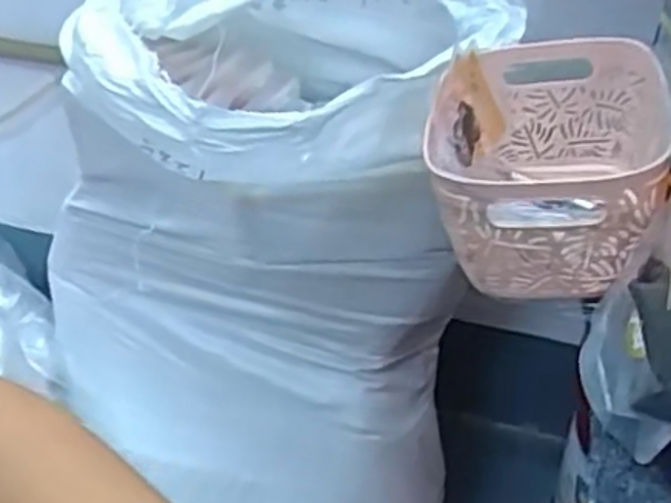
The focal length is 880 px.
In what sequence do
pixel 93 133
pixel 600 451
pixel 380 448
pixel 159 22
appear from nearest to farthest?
pixel 600 451, pixel 159 22, pixel 93 133, pixel 380 448

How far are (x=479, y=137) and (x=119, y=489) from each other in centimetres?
45.7

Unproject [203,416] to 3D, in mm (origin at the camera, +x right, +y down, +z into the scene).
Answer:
(-170, 212, 1155)

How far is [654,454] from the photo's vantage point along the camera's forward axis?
1.661 feet

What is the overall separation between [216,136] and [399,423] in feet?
1.68

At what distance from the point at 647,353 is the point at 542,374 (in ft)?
2.64

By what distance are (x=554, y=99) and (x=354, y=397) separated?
48.1 centimetres

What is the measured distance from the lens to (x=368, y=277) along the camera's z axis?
0.99 m

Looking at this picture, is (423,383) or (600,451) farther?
(423,383)

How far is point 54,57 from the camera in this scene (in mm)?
1113

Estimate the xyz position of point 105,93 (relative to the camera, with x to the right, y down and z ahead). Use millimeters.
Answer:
(-213, -147, 814)

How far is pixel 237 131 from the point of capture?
0.73m

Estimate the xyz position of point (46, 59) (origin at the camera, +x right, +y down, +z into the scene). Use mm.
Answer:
(-369, -246, 1120)

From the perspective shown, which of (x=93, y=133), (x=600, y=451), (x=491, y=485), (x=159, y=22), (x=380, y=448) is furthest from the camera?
(x=491, y=485)

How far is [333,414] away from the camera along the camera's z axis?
1.09m

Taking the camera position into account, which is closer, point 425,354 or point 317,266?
point 317,266

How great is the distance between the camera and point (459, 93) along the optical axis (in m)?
0.69

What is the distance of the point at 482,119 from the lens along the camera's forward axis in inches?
28.72

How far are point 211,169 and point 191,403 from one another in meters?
0.45

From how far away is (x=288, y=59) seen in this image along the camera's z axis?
103.9 cm

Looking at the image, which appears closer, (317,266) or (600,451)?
(600,451)

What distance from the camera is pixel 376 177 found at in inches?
34.05

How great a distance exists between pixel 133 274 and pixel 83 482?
0.73 meters
